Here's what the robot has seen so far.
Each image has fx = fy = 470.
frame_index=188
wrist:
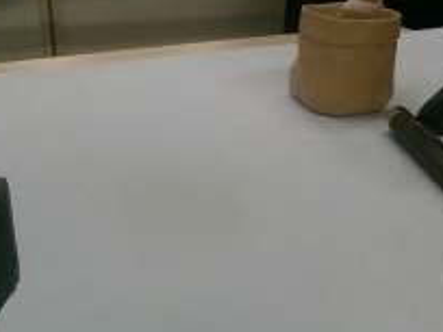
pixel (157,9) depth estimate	158.3 cm
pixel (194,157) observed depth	31.0 cm
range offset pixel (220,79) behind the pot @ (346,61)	7.6 cm
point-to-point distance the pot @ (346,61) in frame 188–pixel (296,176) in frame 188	11.5 cm
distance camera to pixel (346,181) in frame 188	30.1 cm
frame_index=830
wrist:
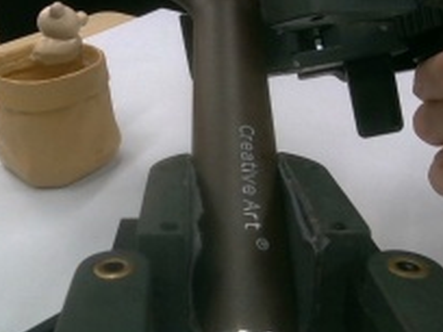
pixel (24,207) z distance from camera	28.6 cm
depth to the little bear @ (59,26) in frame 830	29.9 cm
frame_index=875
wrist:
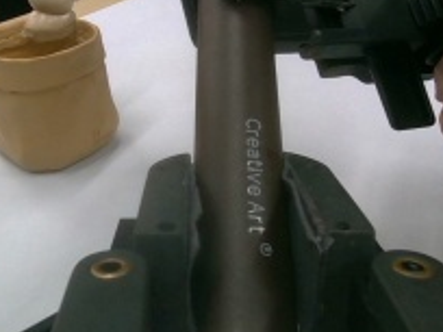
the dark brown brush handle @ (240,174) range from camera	9.4 cm
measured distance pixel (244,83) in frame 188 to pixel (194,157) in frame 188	14.7 cm
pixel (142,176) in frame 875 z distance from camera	29.7 cm
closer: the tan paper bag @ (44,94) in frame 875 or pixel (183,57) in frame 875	the tan paper bag @ (44,94) in frame 875
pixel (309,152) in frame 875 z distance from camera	33.6 cm
